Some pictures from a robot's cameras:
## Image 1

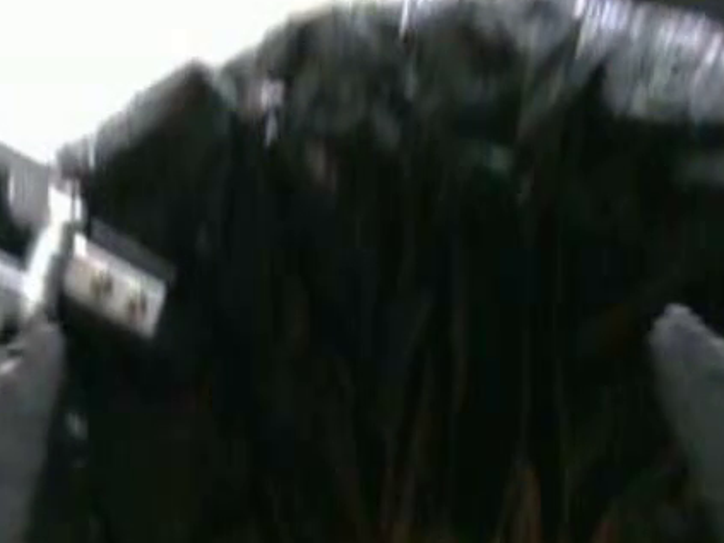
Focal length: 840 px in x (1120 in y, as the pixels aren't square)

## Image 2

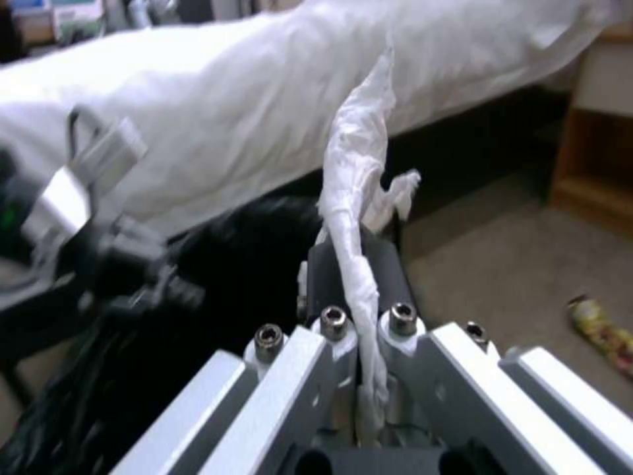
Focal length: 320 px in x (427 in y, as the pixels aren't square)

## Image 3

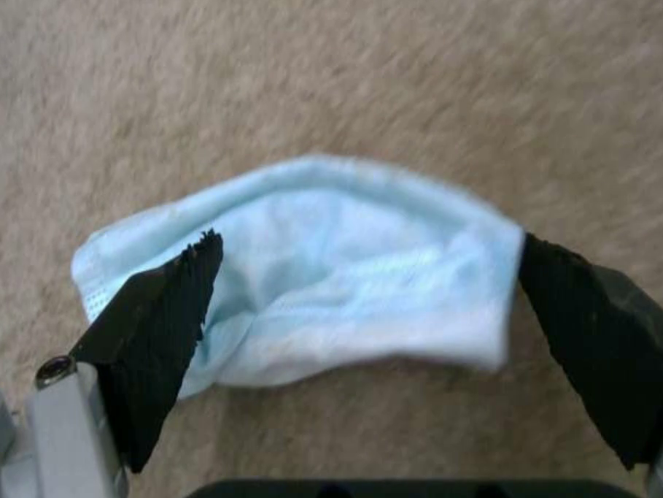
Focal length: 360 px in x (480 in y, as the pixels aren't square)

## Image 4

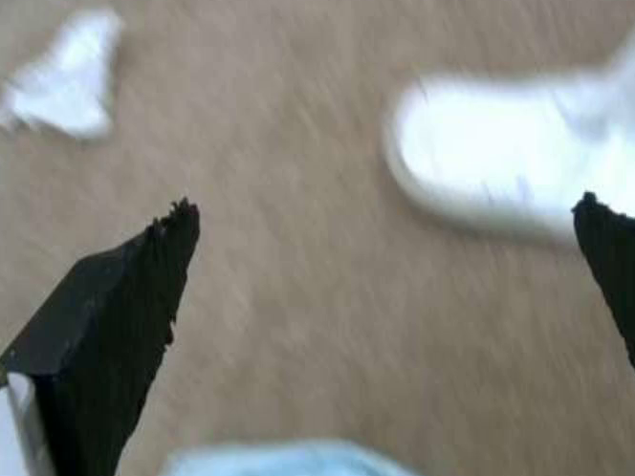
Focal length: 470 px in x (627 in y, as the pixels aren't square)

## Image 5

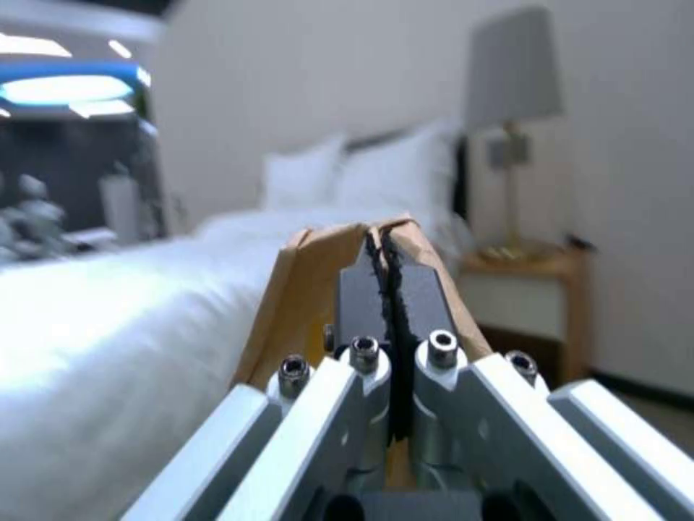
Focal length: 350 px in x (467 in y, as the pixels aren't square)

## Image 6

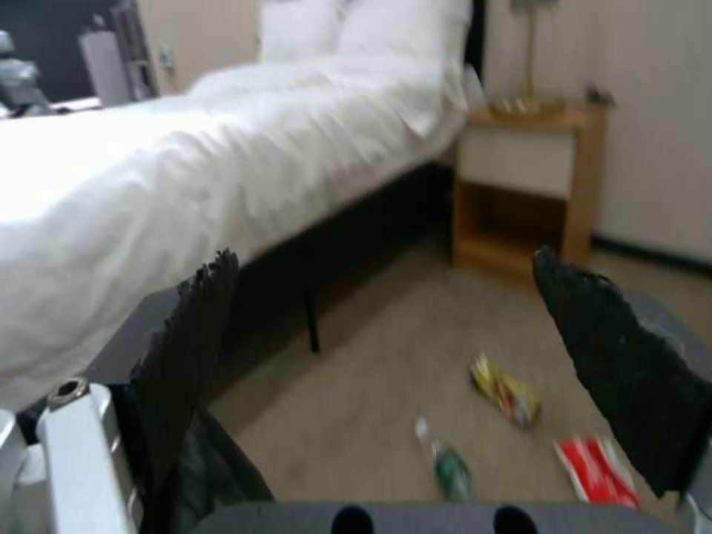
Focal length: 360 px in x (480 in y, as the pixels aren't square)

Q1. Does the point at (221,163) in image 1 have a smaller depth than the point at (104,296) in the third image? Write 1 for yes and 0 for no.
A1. 0

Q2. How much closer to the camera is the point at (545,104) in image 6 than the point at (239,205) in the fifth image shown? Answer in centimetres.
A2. 166.8 centimeters

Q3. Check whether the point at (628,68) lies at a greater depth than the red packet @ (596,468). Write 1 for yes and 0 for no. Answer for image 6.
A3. 1

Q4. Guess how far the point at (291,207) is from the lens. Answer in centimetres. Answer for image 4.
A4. About 30.5 centimeters

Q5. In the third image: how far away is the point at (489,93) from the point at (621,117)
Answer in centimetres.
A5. About 4.5 centimeters

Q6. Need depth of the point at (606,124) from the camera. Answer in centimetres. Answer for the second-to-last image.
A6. About 119.5 centimeters

